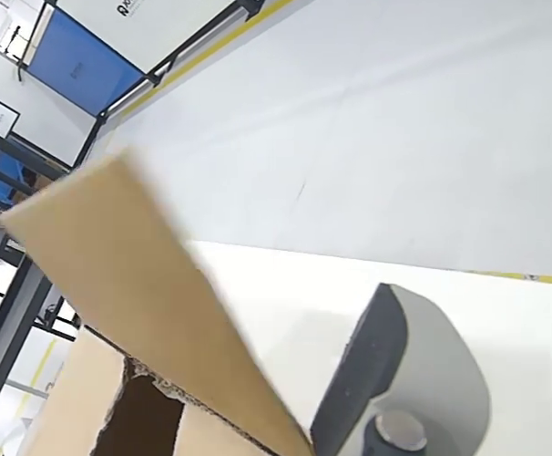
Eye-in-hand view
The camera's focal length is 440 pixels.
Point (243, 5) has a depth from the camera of 282.0cm.
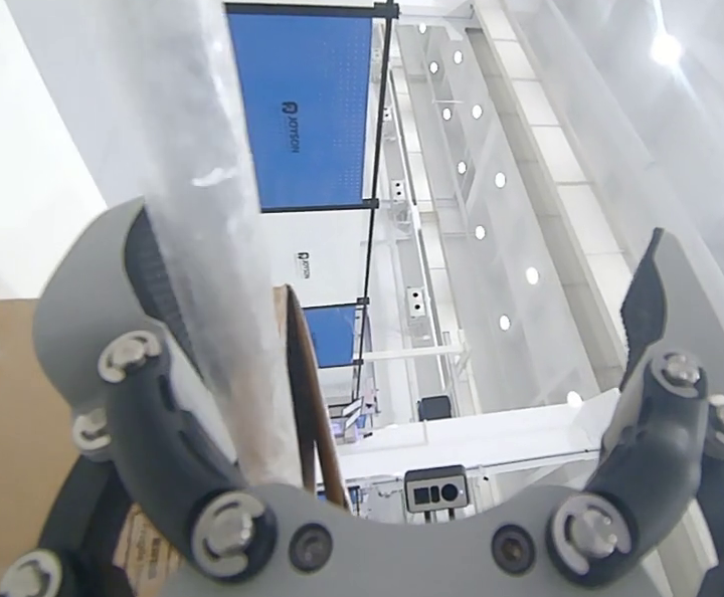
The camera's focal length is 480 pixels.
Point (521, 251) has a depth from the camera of 690.3cm.
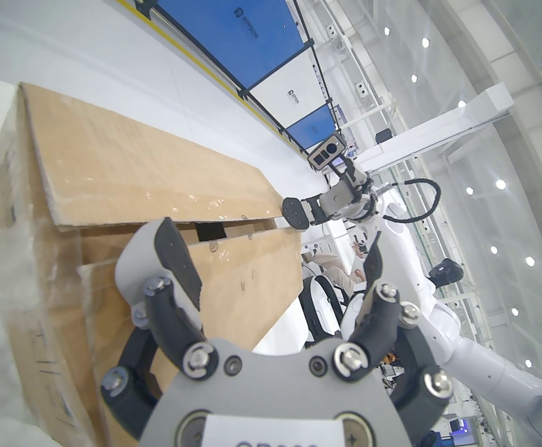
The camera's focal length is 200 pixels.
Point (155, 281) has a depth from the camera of 7.7cm.
